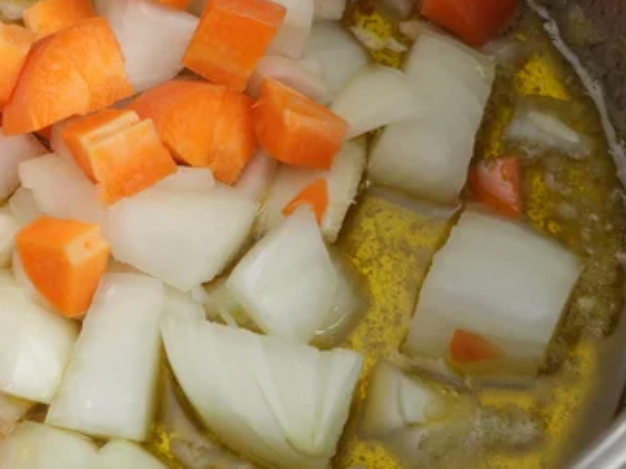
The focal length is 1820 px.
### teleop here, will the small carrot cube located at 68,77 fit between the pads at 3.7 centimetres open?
yes

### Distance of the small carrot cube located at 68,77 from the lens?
About 32.9 centimetres.

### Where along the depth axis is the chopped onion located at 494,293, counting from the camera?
The camera is 32.2 centimetres from the chopped onion located at 494,293.

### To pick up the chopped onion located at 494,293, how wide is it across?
roughly 3.0 centimetres

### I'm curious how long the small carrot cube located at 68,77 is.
Roughly 2.5 centimetres.

